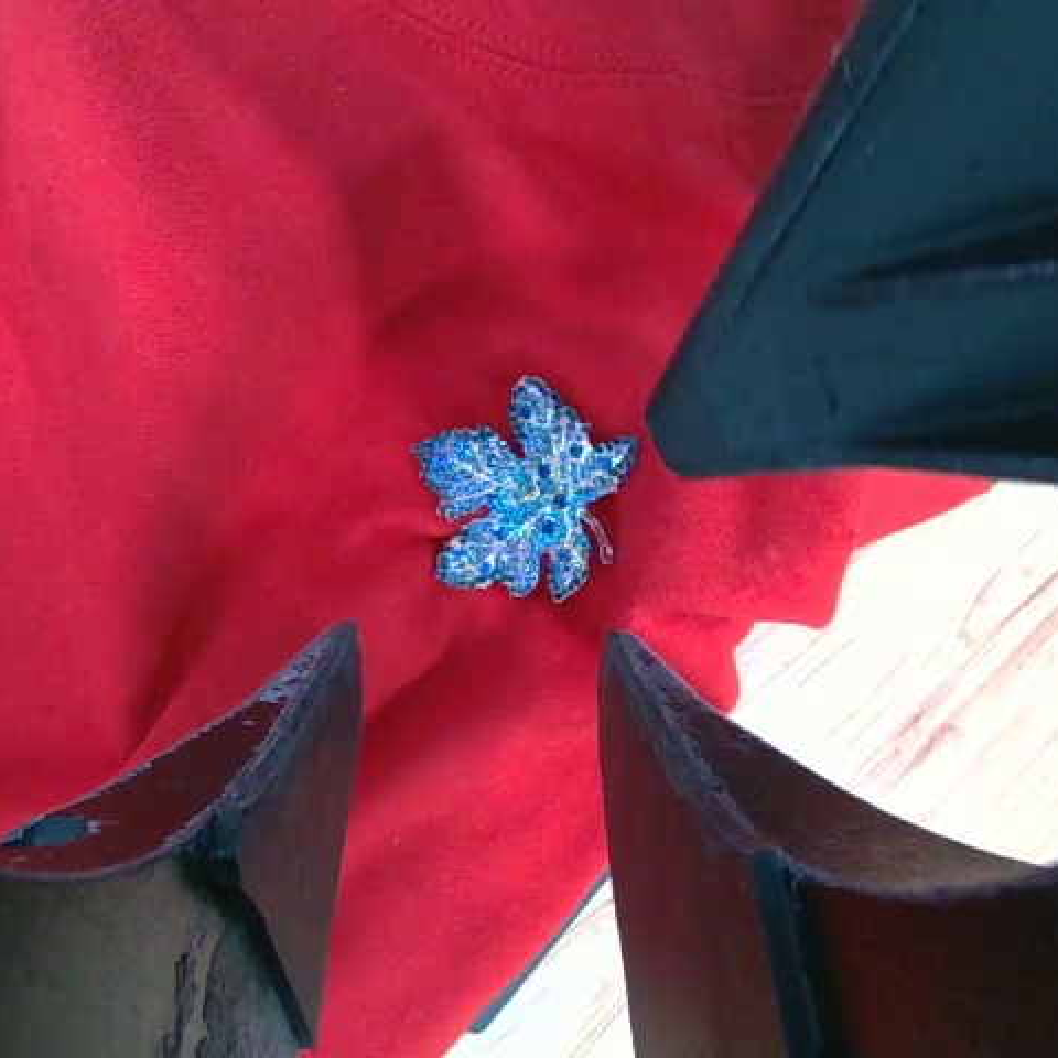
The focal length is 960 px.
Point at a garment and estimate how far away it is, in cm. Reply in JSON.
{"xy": [34, 285], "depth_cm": 16.3}
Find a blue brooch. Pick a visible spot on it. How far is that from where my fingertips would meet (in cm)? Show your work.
Where the fingertips would meet: at (480, 650), depth: about 14.9 cm
Blue brooch: at (532, 494), depth: about 17.7 cm
Ahead = object depth - fingertip depth = 17.7 - 14.9 = 2.8 cm
Right of the fingertips: about 0.9 cm
Down from the fingertips: about -2.5 cm
Straight-line distance = sqrt(ahead^2 + right^2 + down^2) = sqrt(2.8^2 + 0.9^2 + (-2.5)^2) = 3.9 cm
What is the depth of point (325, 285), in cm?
17.7
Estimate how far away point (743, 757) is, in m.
0.095
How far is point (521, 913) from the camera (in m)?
0.186
